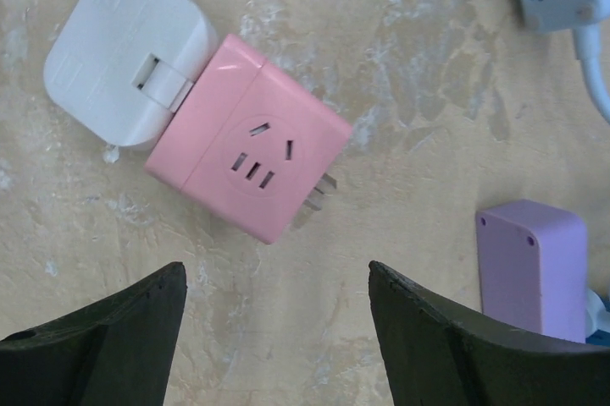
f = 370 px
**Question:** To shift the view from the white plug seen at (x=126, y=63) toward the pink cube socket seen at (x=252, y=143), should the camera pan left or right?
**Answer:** right

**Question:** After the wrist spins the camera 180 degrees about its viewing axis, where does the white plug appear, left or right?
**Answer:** right

